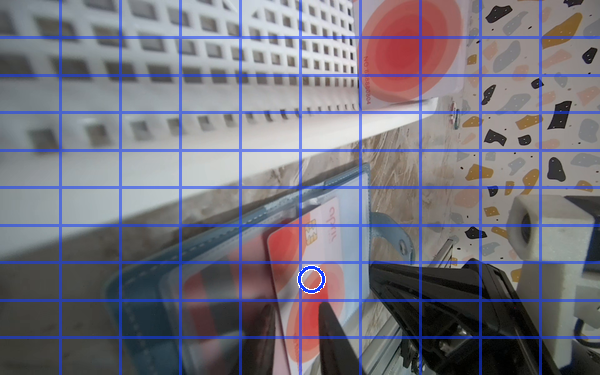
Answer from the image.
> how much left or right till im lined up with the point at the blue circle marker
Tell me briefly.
Estimate: 9 mm to the right.
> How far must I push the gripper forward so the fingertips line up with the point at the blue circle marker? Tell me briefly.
22 mm ahead.
